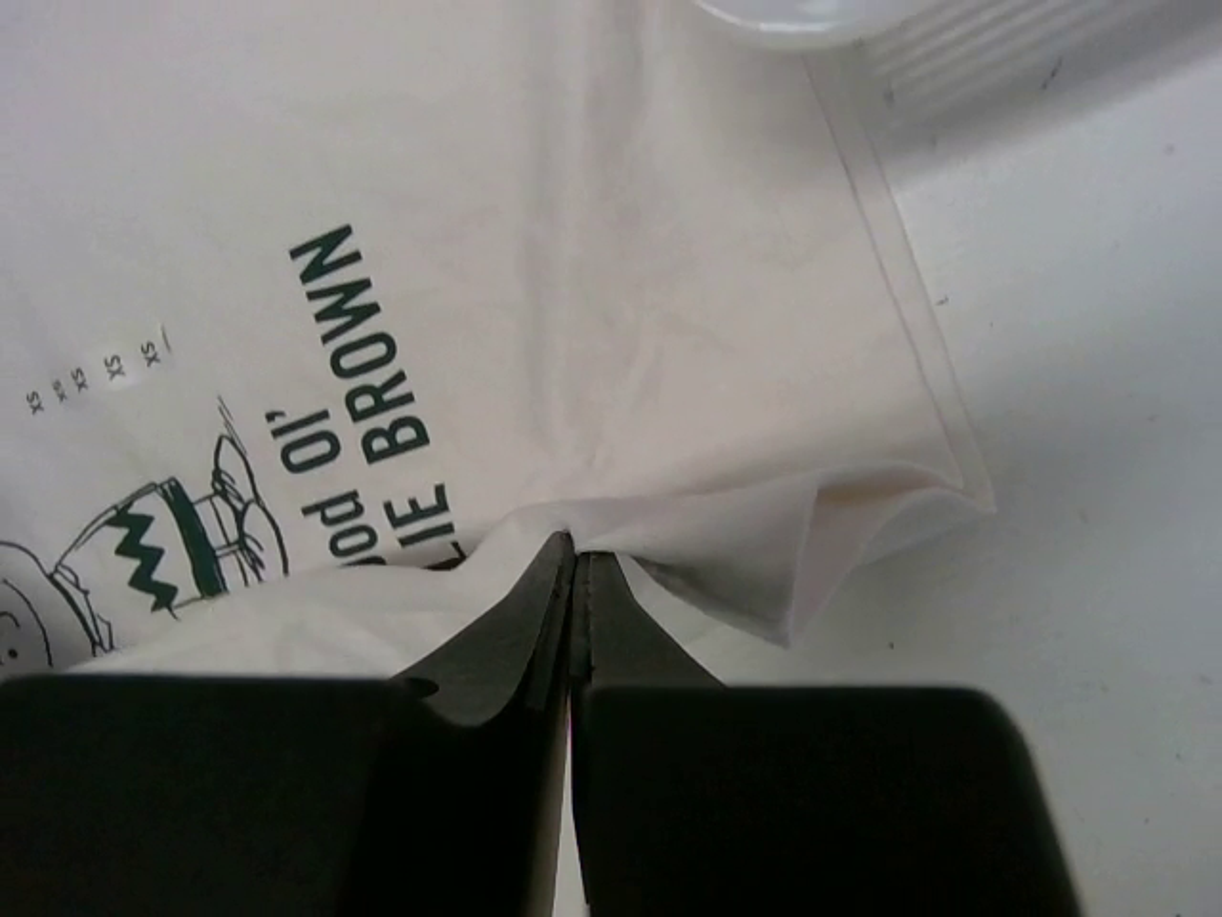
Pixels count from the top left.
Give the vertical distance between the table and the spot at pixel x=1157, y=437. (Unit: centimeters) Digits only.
0.0
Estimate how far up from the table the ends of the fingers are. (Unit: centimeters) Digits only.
12.4
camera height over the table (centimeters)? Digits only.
26.3
